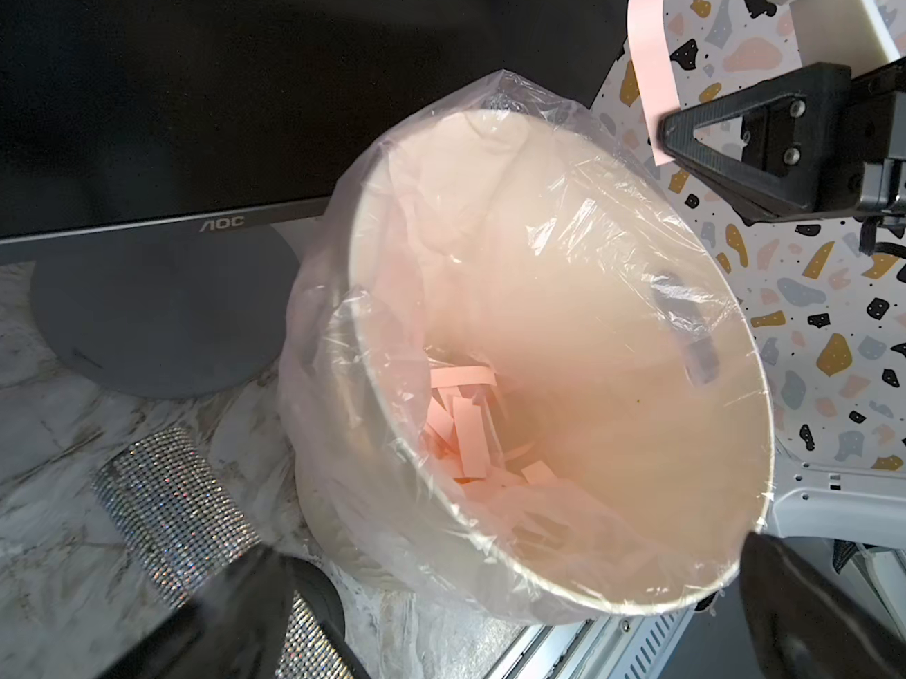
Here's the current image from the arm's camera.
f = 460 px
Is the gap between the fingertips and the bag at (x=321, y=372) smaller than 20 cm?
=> Yes.
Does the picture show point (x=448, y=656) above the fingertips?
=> No.
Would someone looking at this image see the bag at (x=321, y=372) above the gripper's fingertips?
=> Yes.
